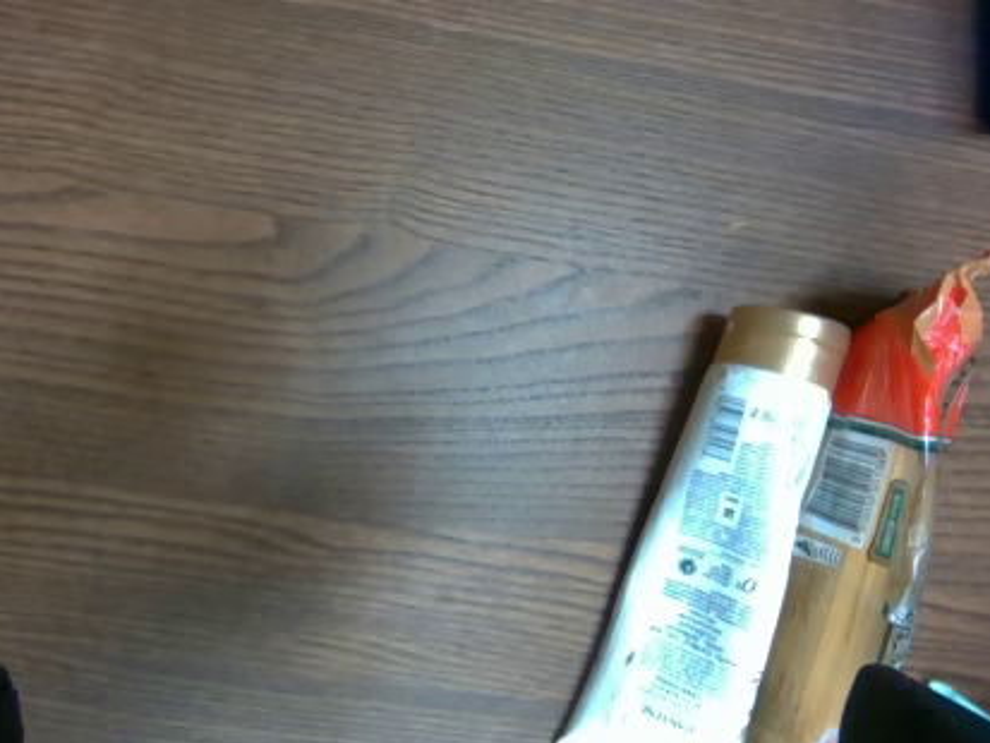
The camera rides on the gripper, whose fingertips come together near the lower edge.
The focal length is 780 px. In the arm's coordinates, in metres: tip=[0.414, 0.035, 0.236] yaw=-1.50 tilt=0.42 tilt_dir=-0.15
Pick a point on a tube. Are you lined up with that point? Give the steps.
Tube: pixel (650, 739)
Where the gripper would land: (362, 487)
Offset right in the picture: about 0.122 m
Offset up in the picture: about -0.105 m
Picture right, in the arm's axes = (cos(yaw), sin(yaw)) = (cos(-1.50), sin(-1.50)) = (0.071, -0.997)
Picture up, in the arm's axes = (-sin(yaw), cos(yaw)) = (0.997, 0.071)
Move = offset right * picture right + offset up * picture up = 0.122 * (0.071, -0.997) + (-0.105) * (0.997, 0.071) = (-0.096, -0.129) m
Target = tip + move = (0.414, 0.035) + (-0.096, -0.129) = (0.318, -0.094) m
Length of the move = sqrt((-0.096)^2 + (-0.129)^2) = 0.161 m
Lined up (within 0.02 m)? 0.161 >= 0.02, so no
